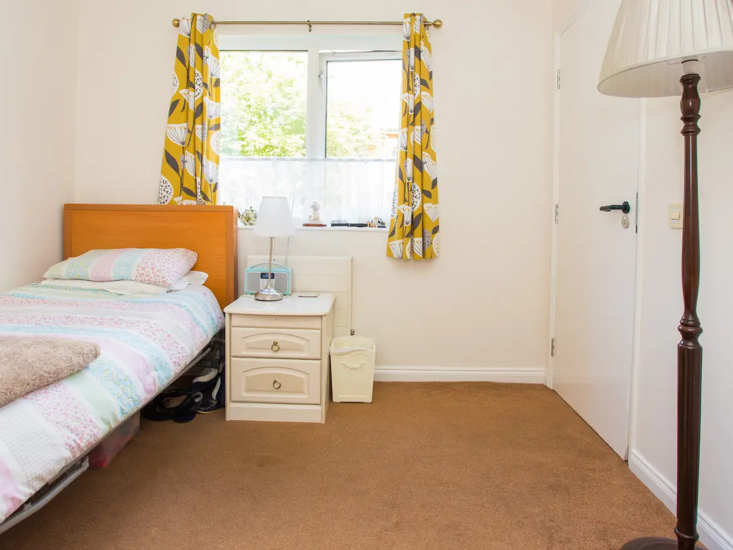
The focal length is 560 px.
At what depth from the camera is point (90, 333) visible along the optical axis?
175cm

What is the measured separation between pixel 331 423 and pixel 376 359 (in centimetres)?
78

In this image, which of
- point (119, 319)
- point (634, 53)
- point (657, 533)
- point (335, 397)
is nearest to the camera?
point (634, 53)

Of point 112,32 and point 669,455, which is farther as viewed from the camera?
point 112,32

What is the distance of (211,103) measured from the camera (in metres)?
3.10

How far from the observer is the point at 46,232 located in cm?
297

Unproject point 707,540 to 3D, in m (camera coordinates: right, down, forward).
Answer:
(1.00, 0.78, 1.64)

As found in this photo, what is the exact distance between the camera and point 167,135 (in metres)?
3.11

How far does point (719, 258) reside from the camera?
1.64 m

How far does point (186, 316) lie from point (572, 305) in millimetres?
1865

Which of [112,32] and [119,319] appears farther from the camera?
[112,32]

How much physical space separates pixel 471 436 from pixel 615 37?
1676mm

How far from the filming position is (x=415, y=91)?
10.1 ft

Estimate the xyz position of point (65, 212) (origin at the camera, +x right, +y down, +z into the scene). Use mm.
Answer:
(-1693, -349, 3100)

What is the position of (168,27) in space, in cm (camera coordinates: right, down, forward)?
(-114, -143, 318)

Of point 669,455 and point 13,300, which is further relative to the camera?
point 13,300

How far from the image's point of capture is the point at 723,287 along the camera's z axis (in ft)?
5.30

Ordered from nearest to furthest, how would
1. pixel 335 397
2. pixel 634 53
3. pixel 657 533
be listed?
pixel 634 53 < pixel 657 533 < pixel 335 397

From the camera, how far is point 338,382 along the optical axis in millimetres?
2850

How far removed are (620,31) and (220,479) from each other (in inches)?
73.7

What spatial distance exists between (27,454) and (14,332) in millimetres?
733

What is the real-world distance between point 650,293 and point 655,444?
0.53 metres

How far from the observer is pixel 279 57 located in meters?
3.27
